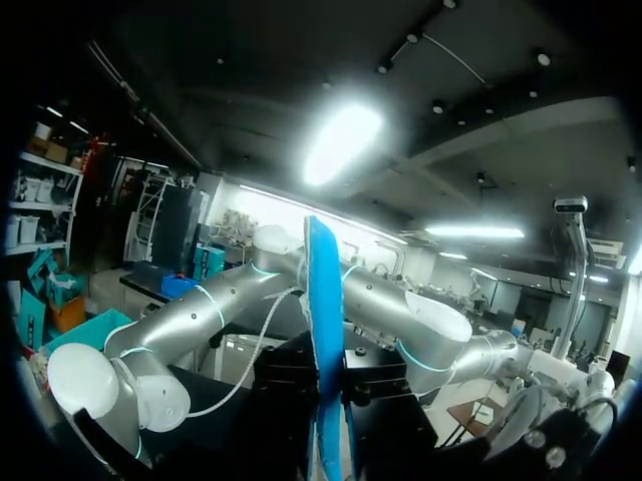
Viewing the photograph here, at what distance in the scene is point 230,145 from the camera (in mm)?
2880

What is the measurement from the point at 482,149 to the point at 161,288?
2.895m

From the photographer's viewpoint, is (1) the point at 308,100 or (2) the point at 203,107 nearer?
(1) the point at 308,100

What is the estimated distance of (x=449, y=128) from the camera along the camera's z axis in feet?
4.405

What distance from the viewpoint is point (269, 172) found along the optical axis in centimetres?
368.0

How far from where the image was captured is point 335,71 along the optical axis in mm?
1229

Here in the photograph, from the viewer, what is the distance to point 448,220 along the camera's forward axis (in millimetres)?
3546

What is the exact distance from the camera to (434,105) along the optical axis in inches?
49.95

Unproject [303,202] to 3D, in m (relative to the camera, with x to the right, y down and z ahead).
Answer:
(-0.488, -0.843, 3.960)

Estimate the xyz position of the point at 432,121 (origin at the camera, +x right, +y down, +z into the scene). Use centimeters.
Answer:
(91.1, -110.3, 145.8)

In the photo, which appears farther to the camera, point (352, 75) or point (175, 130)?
point (175, 130)

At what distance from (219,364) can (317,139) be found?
2.465 meters

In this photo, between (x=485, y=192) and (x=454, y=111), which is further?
(x=485, y=192)

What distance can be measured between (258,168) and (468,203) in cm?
359.1

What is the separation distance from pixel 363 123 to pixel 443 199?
2.092 meters

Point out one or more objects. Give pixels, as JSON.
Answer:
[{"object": "insole", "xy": [323, 301]}]

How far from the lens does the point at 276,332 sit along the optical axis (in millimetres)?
1210

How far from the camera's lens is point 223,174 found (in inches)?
148.10
